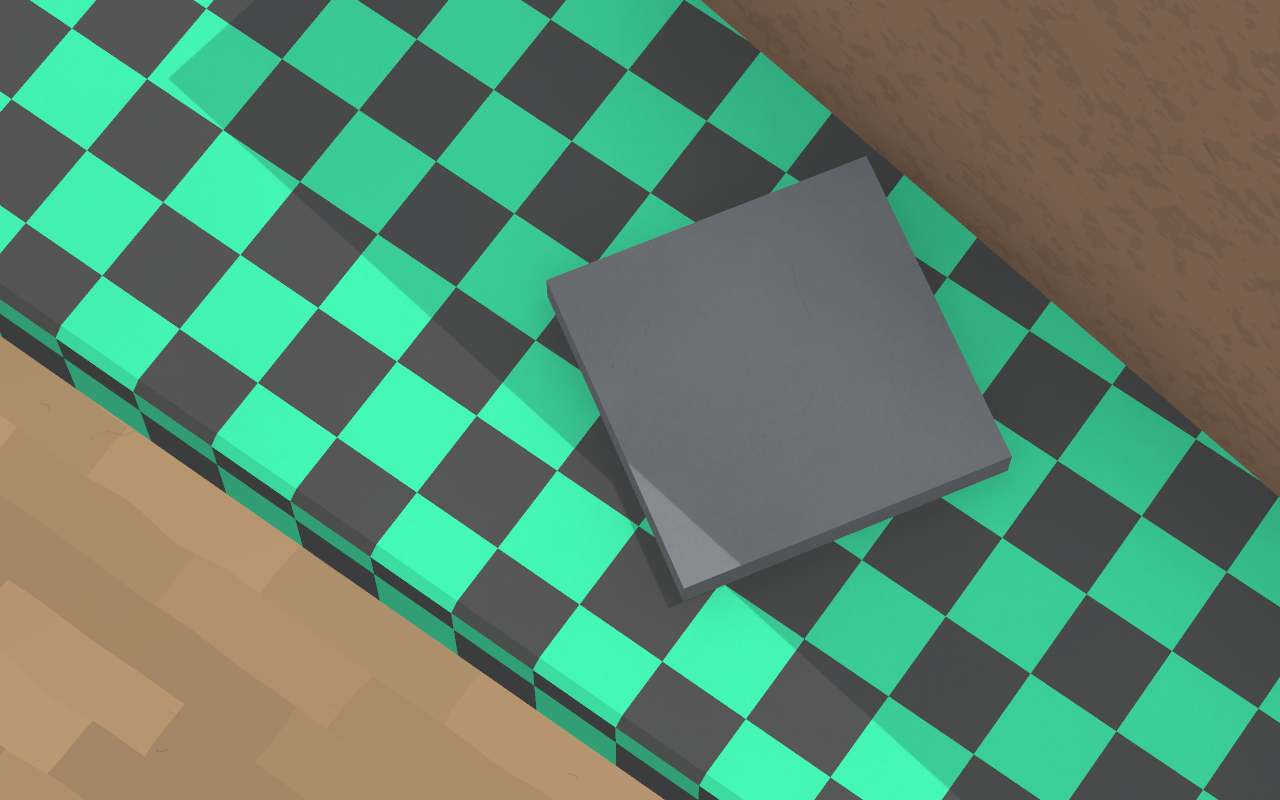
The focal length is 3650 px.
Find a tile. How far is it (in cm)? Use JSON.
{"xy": [777, 377], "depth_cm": 64.0}
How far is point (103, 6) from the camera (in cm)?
67.3
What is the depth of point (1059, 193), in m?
0.615
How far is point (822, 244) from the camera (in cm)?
64.9
